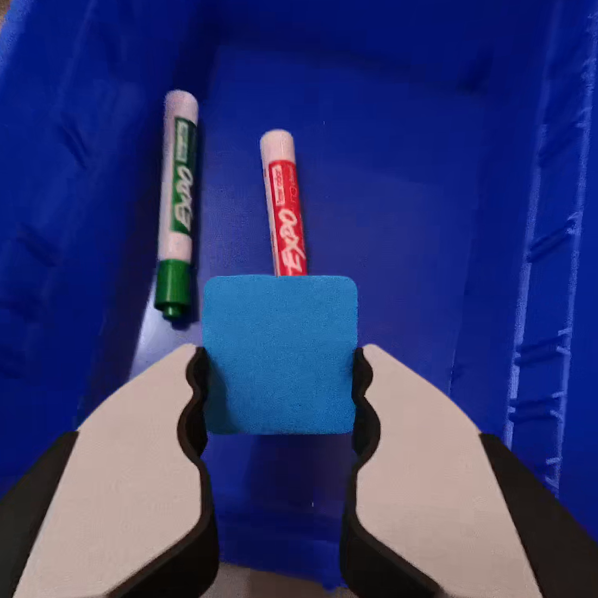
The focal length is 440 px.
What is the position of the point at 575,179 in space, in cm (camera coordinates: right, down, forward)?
(10.6, -4.3, 18.6)

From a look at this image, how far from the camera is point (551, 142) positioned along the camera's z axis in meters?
0.211

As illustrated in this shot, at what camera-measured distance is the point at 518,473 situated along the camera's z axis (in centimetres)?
8.0

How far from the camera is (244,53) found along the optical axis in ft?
0.942

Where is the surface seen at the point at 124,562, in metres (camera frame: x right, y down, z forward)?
(-0.027, 0.040, 0.059)

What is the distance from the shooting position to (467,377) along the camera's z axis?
215mm

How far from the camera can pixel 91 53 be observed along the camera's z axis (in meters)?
0.193

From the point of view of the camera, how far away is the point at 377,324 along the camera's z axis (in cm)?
23.6

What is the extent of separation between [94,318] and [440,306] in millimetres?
179

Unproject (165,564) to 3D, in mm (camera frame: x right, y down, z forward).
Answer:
(-20, 41, 60)

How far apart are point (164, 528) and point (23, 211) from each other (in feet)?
0.455

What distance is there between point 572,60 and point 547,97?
0.015 metres

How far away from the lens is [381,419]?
0.307 feet

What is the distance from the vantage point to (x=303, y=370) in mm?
136

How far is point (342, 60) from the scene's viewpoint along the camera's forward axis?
0.953ft

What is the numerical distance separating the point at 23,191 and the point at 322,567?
0.174 metres
